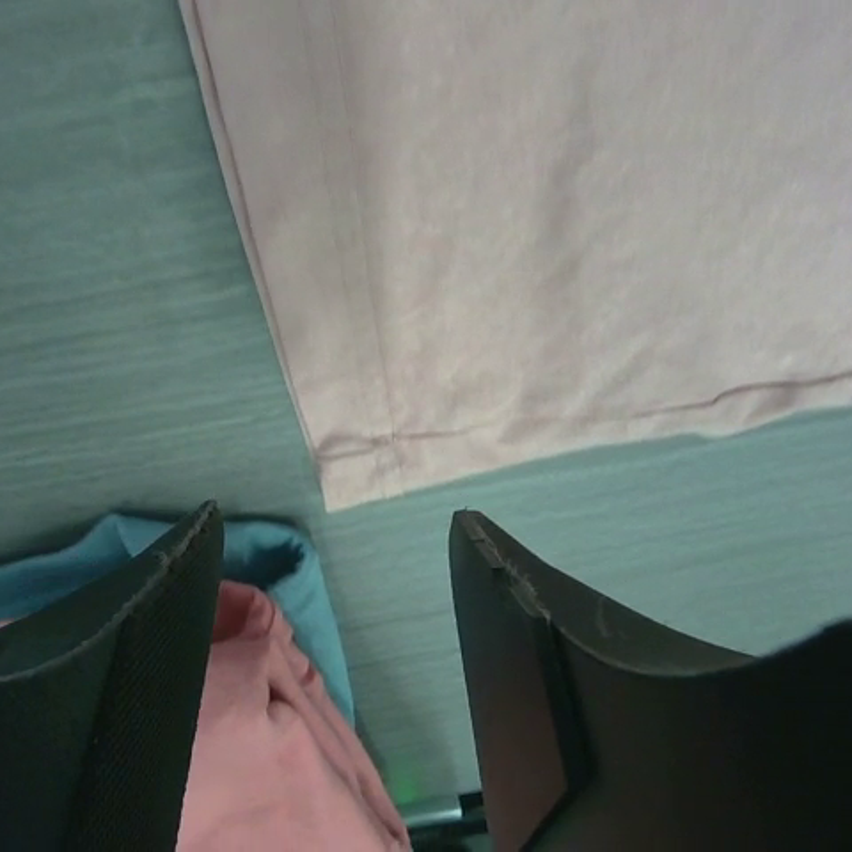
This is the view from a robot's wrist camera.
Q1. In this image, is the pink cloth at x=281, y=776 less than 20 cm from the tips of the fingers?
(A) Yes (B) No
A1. A

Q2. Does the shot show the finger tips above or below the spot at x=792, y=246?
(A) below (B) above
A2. A

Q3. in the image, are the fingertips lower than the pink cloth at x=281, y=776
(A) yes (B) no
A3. B

